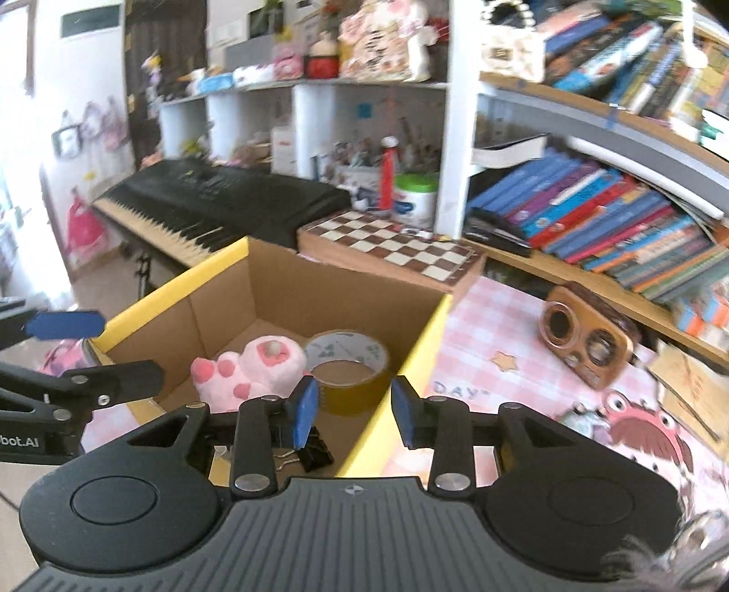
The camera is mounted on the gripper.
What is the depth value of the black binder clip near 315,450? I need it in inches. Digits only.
10.8
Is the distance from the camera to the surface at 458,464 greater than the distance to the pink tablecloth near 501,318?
Nope.
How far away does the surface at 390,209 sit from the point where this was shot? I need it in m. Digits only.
0.676
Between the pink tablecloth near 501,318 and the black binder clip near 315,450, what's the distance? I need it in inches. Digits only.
12.5
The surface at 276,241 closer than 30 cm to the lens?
Nope.
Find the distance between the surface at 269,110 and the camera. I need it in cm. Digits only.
103.3
